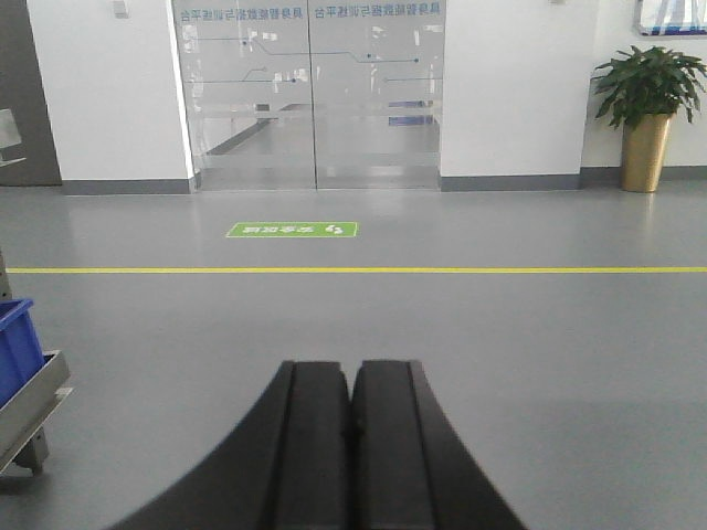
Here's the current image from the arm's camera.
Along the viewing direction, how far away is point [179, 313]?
Approximately 213.2 centimeters.
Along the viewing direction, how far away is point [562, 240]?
Approximately 276.7 centimeters.
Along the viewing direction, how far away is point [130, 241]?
Approximately 294.0 centimeters.
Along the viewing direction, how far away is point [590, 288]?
Approximately 224.3 centimeters.
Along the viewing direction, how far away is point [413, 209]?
Approximately 332.9 centimeters.
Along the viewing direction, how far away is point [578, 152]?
Approximately 357.7 centimeters.
